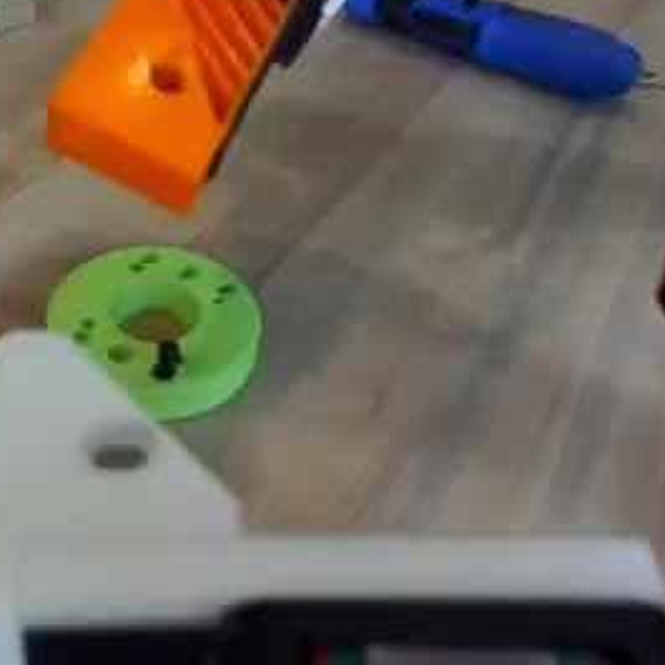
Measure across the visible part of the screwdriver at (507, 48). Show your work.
Physical size ≈ 4.1 cm
Edge pixels: (500, 70), (520, 10)
Size in pixels = √((520 - 500)² + (70 - 10)²) = 63 px
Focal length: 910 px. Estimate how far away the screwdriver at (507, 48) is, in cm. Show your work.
Depth = focal length × physical size / size in pixels = 910 × 4.1 / 63 = 59.2 cm
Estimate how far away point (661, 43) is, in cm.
69.2
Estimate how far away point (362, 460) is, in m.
0.351
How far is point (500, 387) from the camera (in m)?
0.389
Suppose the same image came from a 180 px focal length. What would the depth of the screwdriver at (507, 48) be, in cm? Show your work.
Depth = focal length × physical size / size in pixels = 180 × 4.1 / 63 = 11.7 cm
